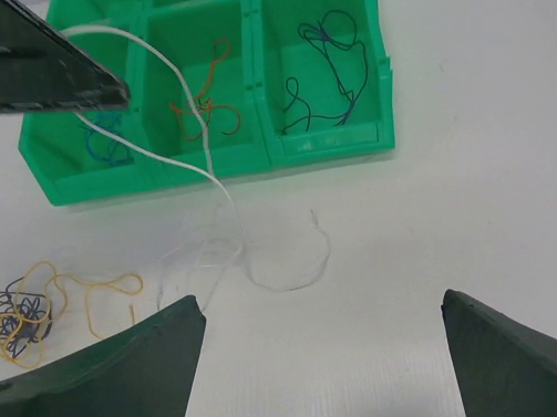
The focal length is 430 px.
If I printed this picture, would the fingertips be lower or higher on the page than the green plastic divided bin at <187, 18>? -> lower
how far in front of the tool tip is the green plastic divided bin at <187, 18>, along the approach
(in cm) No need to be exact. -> 39 cm
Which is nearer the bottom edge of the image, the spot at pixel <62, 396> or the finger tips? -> the spot at pixel <62, 396>
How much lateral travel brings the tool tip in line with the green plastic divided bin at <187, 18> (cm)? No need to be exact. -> left 14 cm
